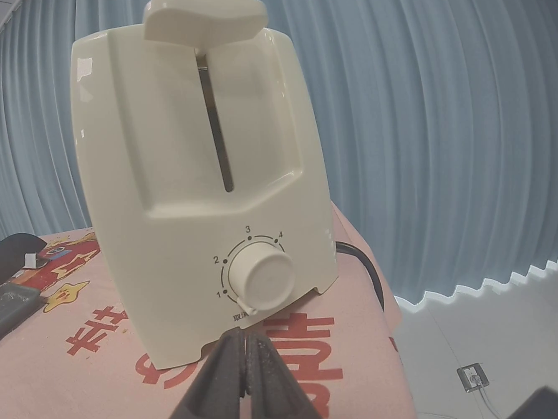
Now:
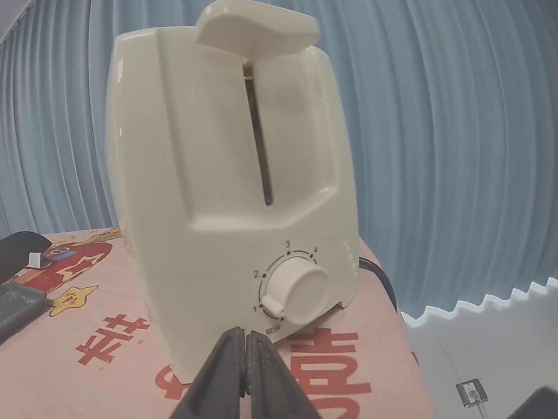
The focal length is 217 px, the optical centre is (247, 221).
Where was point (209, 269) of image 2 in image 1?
[171, 255]
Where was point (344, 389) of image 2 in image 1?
[315, 375]
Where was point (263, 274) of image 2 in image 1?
[223, 260]
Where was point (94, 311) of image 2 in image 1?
[84, 305]
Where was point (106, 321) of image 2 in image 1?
[95, 313]
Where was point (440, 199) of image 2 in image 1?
[434, 184]
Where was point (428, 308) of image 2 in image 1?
[426, 293]
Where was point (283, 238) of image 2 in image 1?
[242, 223]
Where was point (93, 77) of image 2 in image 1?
hidden
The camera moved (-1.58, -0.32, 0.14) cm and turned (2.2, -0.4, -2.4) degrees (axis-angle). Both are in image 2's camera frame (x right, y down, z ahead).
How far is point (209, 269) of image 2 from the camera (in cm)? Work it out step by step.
Match in image 1: (171, 255)
Lens distortion: small
Without the rotation = (171, 255) rotated by (-2.2, 0.4, 2.4) degrees = (171, 260)
Disparity in x = 171 - 209 = -38 px
Pixels from centre = 171 - 247 = -76 px
Depth = (focal length * move right - pixels from centre * move ahead) / disparity = (217 * (-1.58) - (-76) * 0.14) / (-38) = (-342.86 - (-10.64)) / (-38) = -332.22 / (-38) = 8.7 cm
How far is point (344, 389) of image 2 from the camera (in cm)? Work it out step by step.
Match in image 1: (315, 375)
Lens distortion: too large to triangulate
Estimated depth ~ 7.7 cm
